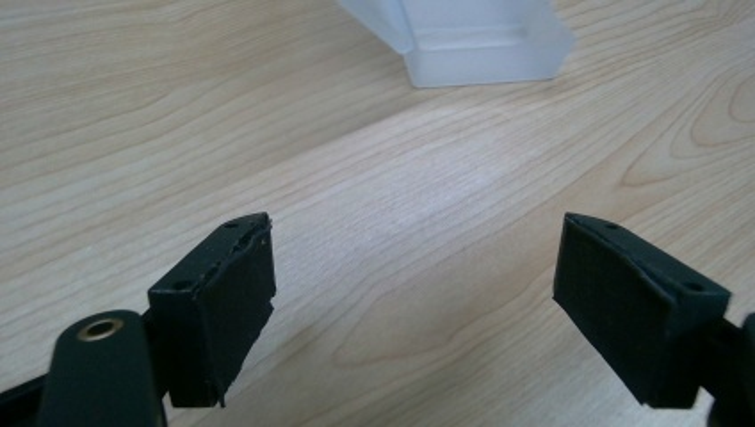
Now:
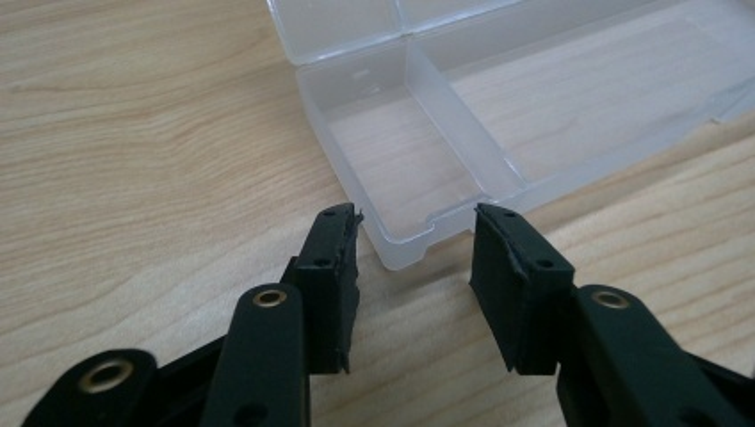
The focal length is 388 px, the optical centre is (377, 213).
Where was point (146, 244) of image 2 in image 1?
[175, 76]
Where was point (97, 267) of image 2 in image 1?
[141, 90]
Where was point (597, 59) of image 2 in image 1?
out of view
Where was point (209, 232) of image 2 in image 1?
[218, 67]
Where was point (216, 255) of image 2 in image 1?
[226, 79]
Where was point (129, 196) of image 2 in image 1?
[155, 52]
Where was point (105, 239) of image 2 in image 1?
[144, 75]
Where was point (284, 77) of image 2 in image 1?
out of view
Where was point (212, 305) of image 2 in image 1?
[229, 103]
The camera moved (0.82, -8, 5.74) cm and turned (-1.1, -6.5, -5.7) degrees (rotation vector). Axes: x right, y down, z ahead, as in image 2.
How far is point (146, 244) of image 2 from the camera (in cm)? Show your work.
Same point in image 1: (175, 76)
Lens distortion: small
Without the rotation = (175, 76) rotated by (1.1, 6.5, 5.7) degrees = (241, 58)
Disparity in y = 58 - 244 = -186 px
Pixels from centre = 58 - 213 = -155 px
Depth = (focal length * move down - pixels from centre * move ahead) / disparity = (388 * (-8) - (-155) * 5.74) / (-186) = (-3104 - (-889.7)) / (-186) = -2214.3 / (-186) = 11.9 cm
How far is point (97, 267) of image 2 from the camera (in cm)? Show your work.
Same point in image 1: (141, 90)
Lens distortion: small
Without the rotation = (141, 90) rotated by (1.1, 6.5, 5.7) degrees = (209, 69)
Disparity in y = 69 - 267 = -198 px
Pixels from centre = 69 - 213 = -144 px
Depth = (focal length * move down - pixels from centre * move ahead) / disparity = (388 * (-8) - (-144) * 5.74) / (-198) = (-3104 - (-826.56)) / (-198) = -2277.44 / (-198) = 11.5 cm
